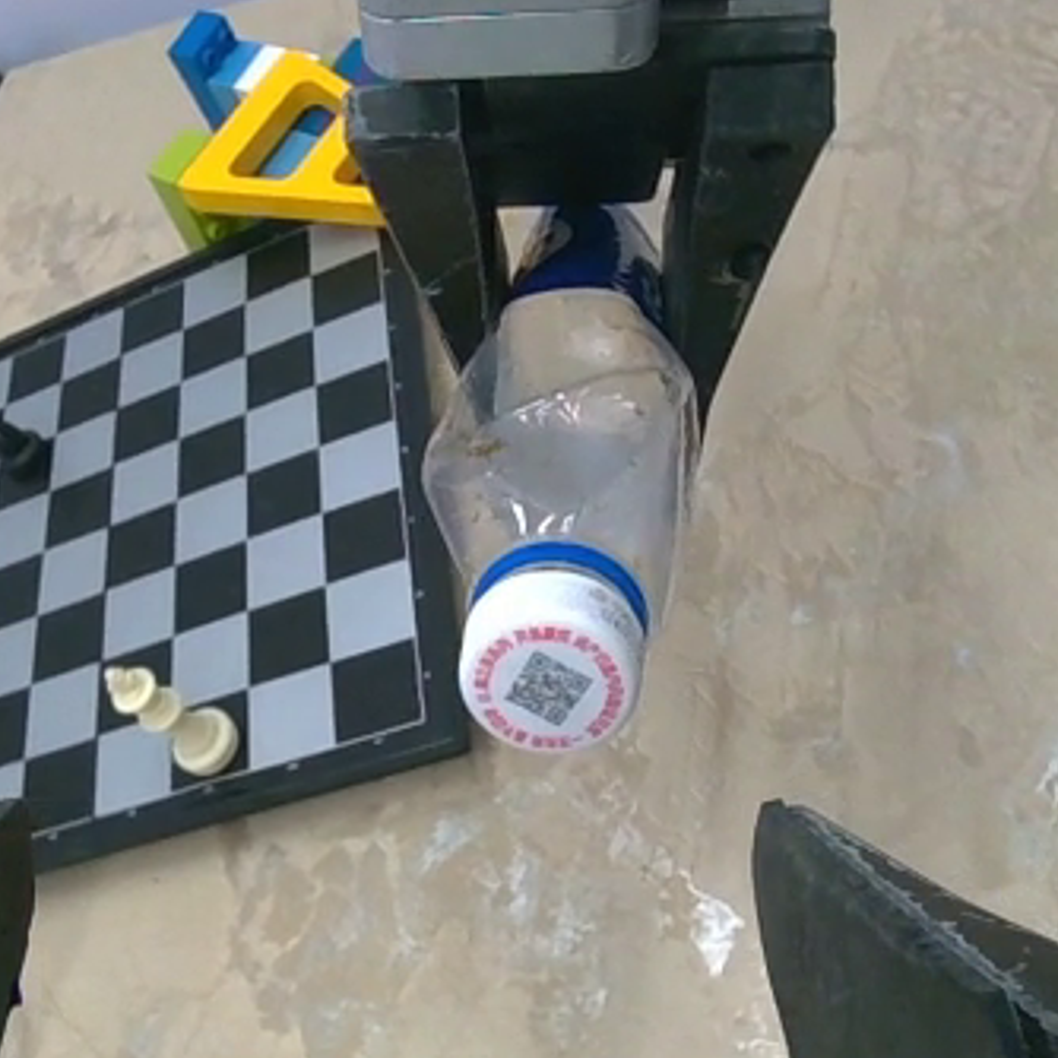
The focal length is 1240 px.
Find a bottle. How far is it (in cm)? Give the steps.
Position in the image: (559, 457)
Edges: (430, 448), (687, 504)
Apparent size = √((687 − 430)² + (504 − 448)²) = 263 px
Physical size ≈ 5.1 cm
Distance = focal length × physical size ÷ apparent size = 1240 × 5.1 ÷ 263 = 24.0 cm
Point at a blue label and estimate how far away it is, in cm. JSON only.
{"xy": [581, 245], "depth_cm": 28.1}
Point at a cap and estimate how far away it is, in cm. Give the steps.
Position in the image: (552, 654)
Edges: (552, 562), (552, 752)
Apparent size = 752 − 562 = 190 px
Physical size ≈ 3.1 cm
Distance = focal length × physical size ÷ apparent size = 1240 × 3.1 ÷ 190 = 20.2 cm
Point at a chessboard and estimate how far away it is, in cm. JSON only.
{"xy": [223, 530], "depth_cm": 52.5}
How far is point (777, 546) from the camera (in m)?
0.439
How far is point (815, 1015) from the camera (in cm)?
12.5
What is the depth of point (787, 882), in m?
0.136
